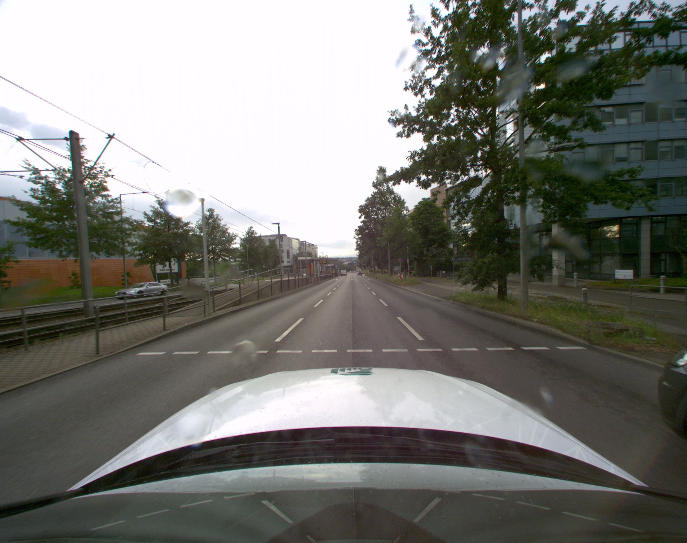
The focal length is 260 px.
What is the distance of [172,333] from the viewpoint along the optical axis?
21.9 ft

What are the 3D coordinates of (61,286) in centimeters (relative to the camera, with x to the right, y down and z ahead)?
(-3731, 213, 3343)

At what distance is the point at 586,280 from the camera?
86.7 feet

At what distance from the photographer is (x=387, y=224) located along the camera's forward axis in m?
39.0

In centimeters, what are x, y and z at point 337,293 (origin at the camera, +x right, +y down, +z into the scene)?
(-84, 172, 1902)

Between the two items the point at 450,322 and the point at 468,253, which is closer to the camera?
the point at 450,322

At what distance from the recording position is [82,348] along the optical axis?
5495 millimetres

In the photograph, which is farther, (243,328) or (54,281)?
(54,281)

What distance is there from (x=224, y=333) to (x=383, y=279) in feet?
120

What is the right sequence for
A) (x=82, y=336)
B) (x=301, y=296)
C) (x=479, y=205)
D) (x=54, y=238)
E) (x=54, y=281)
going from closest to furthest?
(x=82, y=336), (x=479, y=205), (x=301, y=296), (x=54, y=238), (x=54, y=281)

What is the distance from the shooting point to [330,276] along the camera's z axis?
201 ft

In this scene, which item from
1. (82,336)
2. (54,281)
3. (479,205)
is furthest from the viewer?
(54,281)

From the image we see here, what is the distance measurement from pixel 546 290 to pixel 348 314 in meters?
19.6

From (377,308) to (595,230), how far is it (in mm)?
32691

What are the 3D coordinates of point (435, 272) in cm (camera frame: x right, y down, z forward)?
(1409, 45, 4178)

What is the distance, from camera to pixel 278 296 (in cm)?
1651

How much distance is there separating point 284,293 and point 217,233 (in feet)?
113

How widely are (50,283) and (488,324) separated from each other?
48977mm

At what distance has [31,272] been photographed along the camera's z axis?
31642 mm

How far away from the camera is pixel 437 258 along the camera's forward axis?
41540 millimetres

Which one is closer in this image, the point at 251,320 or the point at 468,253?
the point at 251,320

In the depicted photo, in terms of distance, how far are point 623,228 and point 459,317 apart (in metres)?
27.6

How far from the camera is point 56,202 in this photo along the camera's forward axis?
23.6 m
